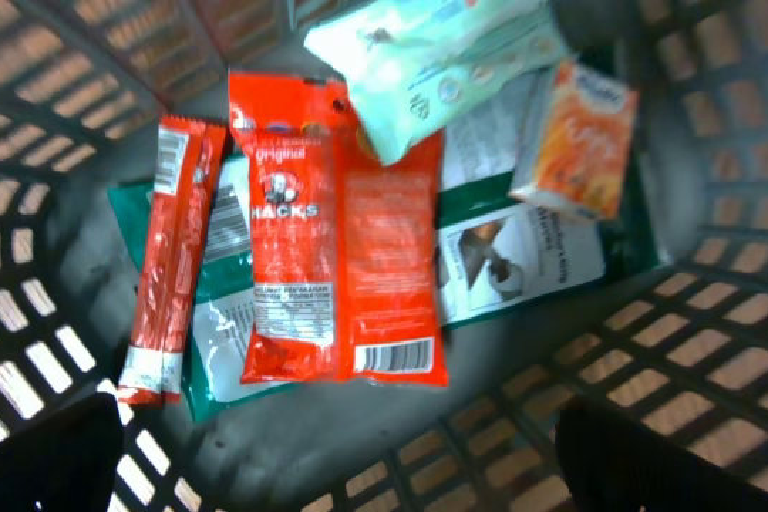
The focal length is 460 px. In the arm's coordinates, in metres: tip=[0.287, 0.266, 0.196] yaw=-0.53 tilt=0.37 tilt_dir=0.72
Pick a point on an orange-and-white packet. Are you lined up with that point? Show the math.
Orange-and-white packet: pixel (192, 140)
Where the gripper would land: (300, 295)
Gap right in the picture: about -0.055 m
Gap up in the picture: about 0.078 m
Picture right, in the arm's axes = (cos(yaw), sin(yaw)) = (cos(-0.53), sin(-0.53)) = (0.863, -0.506)
Picture up, in the arm's axes = (-sin(yaw), cos(yaw)) = (0.506, 0.863)
Move = gap right * picture right + gap up * picture up = -0.055 * (0.863, -0.506) + 0.078 * (0.506, 0.863) = (-0.008, 0.095) m
Target = tip + move = (0.287, 0.266) + (-0.008, 0.095) = (0.279, 0.361) m
Distance to move = sqrt((-0.008)^2 + 0.095^2) = 0.095 m
Lined up (within 0.02 m)? 0.095 >= 0.02, so no
